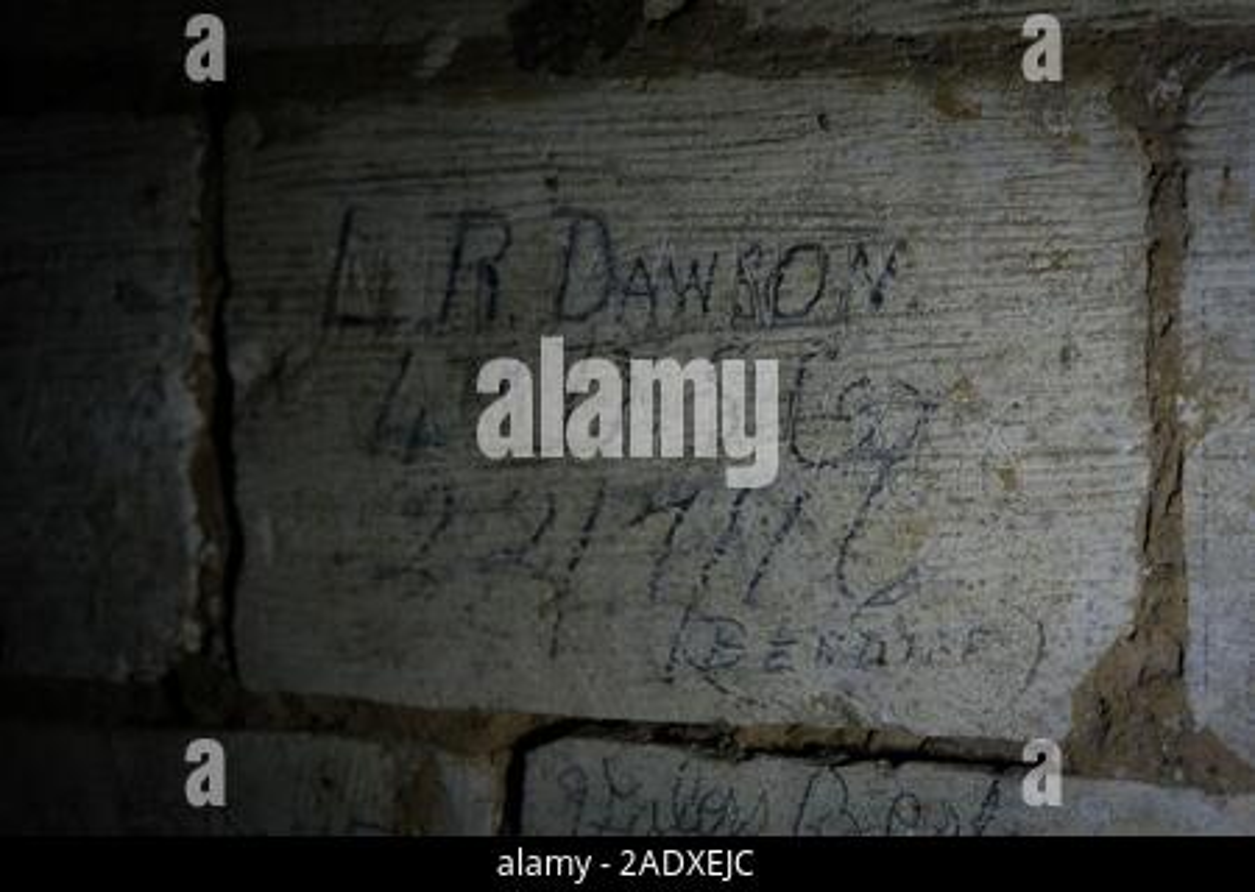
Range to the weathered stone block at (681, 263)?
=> 0.562 meters.
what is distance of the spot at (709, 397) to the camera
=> 0.561 meters.
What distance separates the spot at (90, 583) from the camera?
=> 0.595 meters.
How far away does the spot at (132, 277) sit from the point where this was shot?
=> 0.588 meters.
